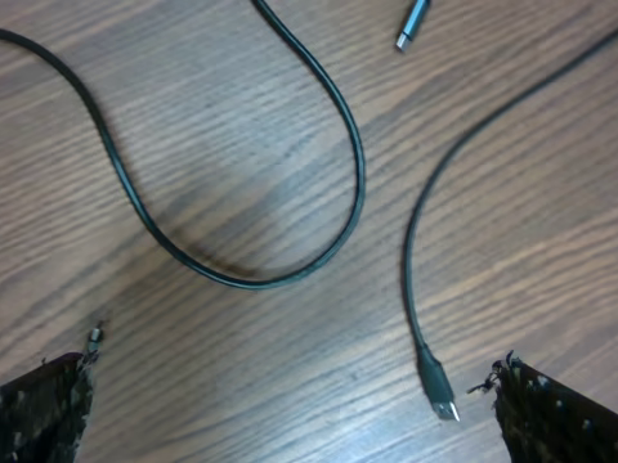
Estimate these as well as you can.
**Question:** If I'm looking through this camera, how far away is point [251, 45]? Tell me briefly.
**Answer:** It's roughly 22.9 centimeters from the lens.

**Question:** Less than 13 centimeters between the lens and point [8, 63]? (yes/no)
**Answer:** no

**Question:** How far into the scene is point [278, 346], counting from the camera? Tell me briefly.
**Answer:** Approximately 24.4 centimeters.

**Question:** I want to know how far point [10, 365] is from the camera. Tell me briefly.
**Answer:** Point [10, 365] sits about 22.1 centimeters away.

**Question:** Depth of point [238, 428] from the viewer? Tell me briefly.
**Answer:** About 24.4 centimeters from the camera.

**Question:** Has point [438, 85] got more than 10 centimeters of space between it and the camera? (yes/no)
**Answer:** yes

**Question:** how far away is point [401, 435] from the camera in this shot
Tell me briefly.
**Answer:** 26.1 centimeters.

